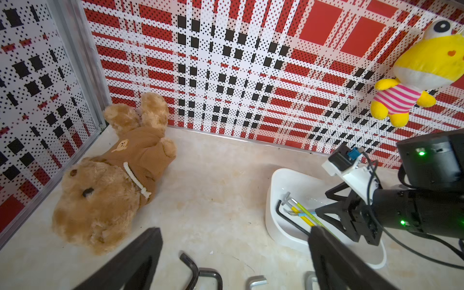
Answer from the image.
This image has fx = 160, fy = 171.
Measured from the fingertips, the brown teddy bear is 10.2 inches away.
